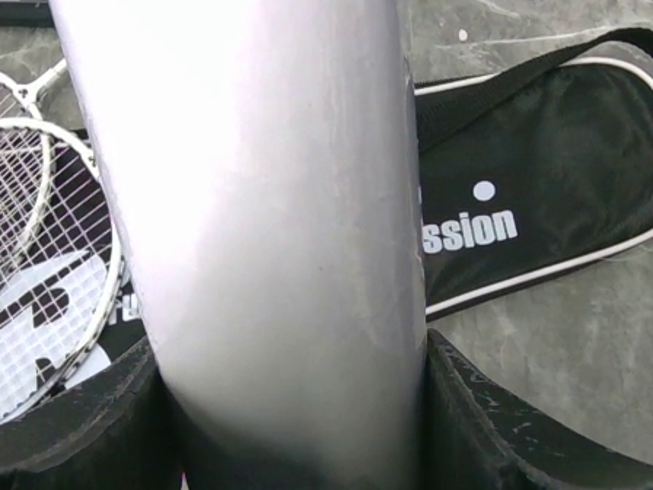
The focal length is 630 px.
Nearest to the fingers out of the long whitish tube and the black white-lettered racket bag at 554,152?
long whitish tube
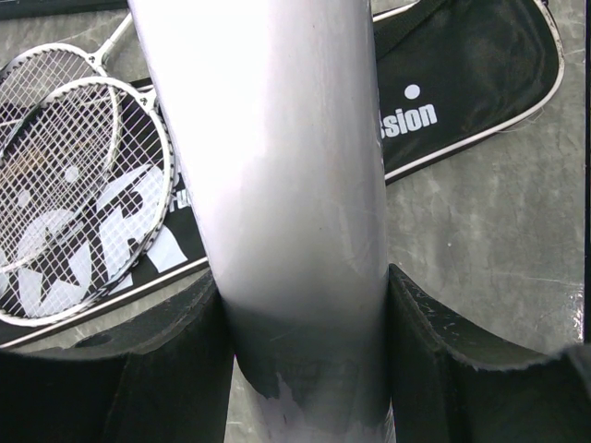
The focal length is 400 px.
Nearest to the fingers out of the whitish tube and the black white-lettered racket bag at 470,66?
whitish tube
